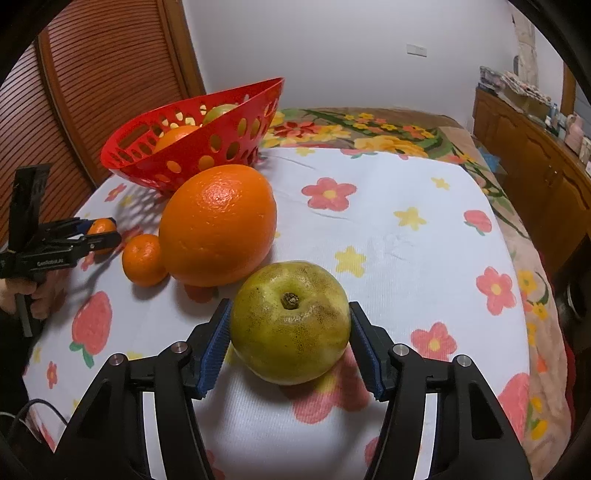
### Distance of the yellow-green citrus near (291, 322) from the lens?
8.6 centimetres

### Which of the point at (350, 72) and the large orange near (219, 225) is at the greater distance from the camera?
the point at (350, 72)

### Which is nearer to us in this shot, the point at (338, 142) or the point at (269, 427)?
the point at (269, 427)

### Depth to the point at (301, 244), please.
18.3 centimetres

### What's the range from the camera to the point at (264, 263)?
17.4 centimetres

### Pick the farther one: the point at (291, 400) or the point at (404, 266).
the point at (404, 266)

